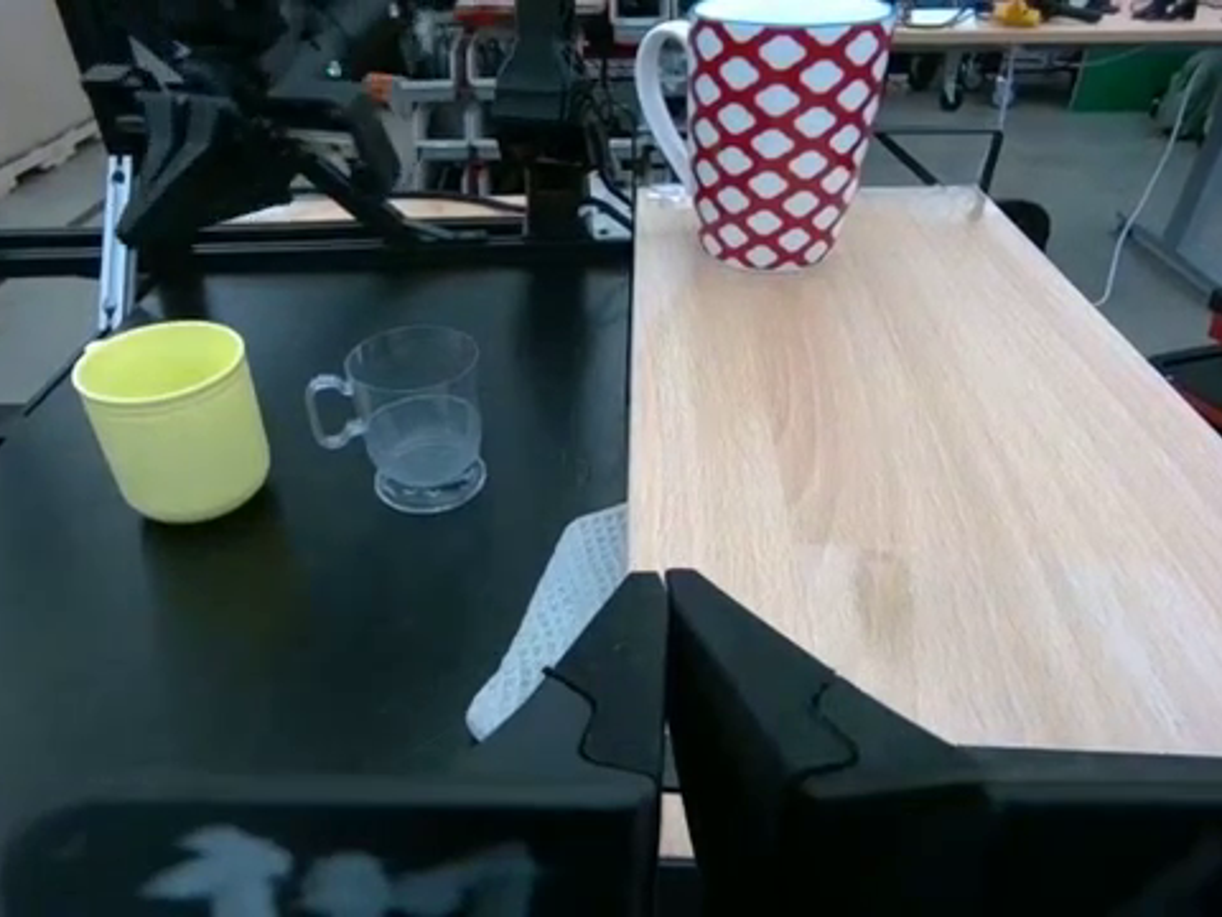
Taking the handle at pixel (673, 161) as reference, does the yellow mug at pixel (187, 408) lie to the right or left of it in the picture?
Left.
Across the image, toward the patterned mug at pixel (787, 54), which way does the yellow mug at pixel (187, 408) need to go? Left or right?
Right.
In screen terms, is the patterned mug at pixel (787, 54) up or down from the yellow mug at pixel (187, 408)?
Up.
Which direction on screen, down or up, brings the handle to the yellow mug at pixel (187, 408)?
Down.
